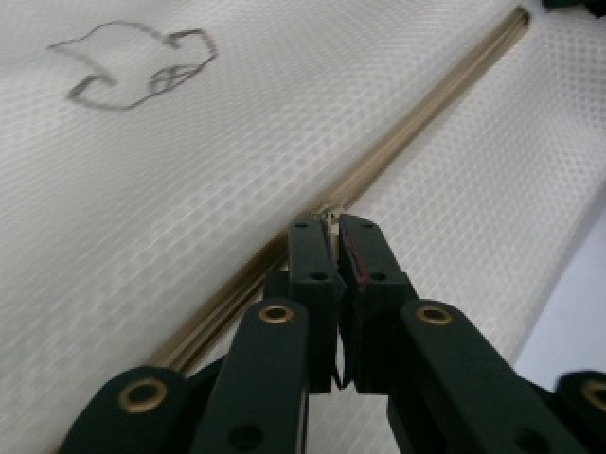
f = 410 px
Input: nearer the camera? point (582, 279) or point (42, 120)
Output: point (42, 120)
Input: So how much further back is point (572, 174) than point (36, 137), then? No need to be exact. Write numbers in words.
Output: three centimetres
Input: Estimate the distance from the camera to point (194, 205). No need to be exact. Write numbers in words.
Output: ten centimetres
